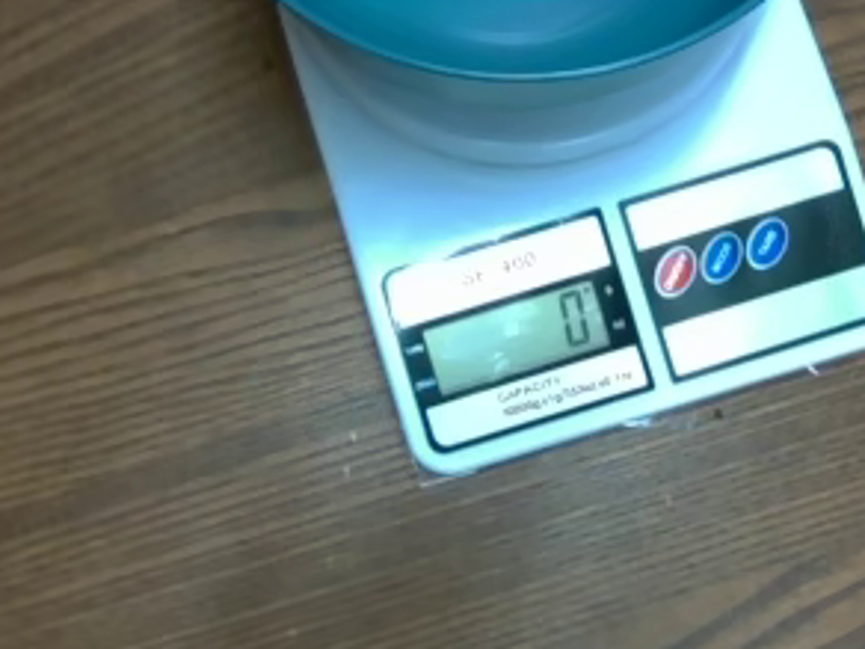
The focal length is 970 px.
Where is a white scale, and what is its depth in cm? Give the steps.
Location: (602, 285)
Edge pixels: (355, 249), (838, 108)
Apparent span = √((838 − 355)² + (249 − 108)²) = 503 px
Real span ≈ 14.9 cm
Depth = focal length × real span ÷ apparent span = 970 × 14.9 ÷ 503 = 28.7 cm
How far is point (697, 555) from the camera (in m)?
0.291
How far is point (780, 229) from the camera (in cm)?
28.3
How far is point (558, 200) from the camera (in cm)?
28.3
